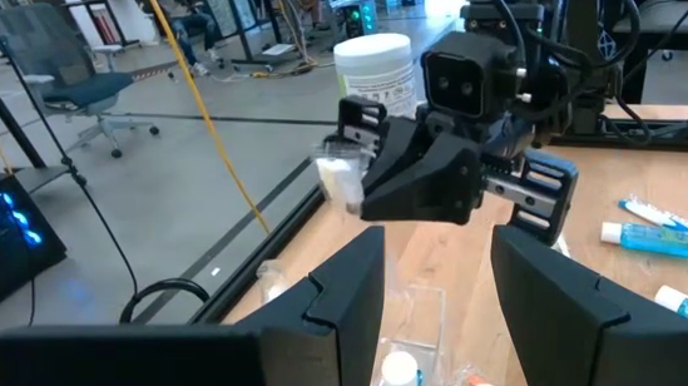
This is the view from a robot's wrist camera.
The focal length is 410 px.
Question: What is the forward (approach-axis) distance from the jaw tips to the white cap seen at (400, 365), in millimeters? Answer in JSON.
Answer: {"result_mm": 109}

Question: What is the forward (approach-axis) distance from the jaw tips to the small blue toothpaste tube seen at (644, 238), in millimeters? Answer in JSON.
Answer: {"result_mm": 293}

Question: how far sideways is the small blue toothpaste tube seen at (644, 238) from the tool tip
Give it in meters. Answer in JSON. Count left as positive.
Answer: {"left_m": -0.257}

